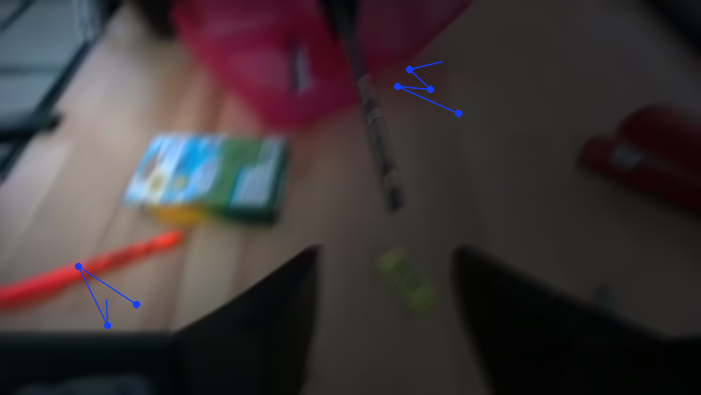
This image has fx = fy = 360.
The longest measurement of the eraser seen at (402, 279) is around 5.0 centimeters.
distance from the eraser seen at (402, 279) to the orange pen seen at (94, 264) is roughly 22.7 centimeters
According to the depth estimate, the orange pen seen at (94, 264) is 26.0 centimeters from the camera.
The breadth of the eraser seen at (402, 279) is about 2.1 centimeters.
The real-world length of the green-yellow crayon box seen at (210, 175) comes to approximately 12.1 centimeters.
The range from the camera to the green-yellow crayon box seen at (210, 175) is 28.1 centimeters.
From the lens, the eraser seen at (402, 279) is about 25.2 centimeters away.
